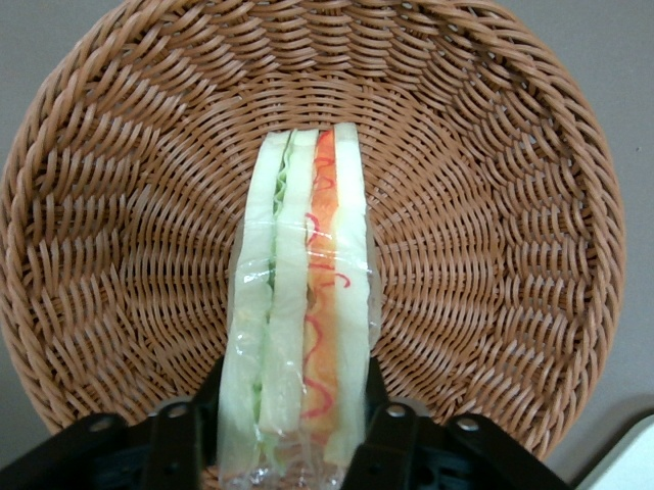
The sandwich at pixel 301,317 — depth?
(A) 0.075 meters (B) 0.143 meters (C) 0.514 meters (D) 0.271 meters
(B)

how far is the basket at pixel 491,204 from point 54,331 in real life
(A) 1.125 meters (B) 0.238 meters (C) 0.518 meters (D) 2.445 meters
(B)

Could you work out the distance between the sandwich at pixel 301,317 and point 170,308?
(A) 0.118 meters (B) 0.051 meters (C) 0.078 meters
(A)

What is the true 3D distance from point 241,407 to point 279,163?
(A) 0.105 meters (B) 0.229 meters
(A)

